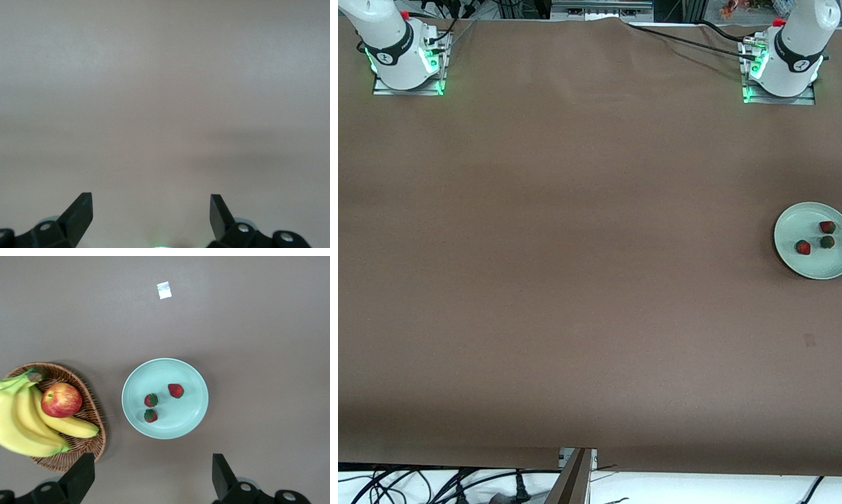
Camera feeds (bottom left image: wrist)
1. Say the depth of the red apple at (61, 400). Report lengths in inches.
roughly 15.7 inches
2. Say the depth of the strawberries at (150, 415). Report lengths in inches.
roughly 18.2 inches
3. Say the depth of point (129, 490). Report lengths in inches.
roughly 21.8 inches
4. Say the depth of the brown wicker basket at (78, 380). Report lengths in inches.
roughly 16.8 inches
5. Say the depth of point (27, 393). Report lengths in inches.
roughly 15.5 inches
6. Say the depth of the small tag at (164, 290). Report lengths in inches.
roughly 16.3 inches
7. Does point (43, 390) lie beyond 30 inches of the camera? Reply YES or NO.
NO
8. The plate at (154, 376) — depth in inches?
roughly 18.1 inches
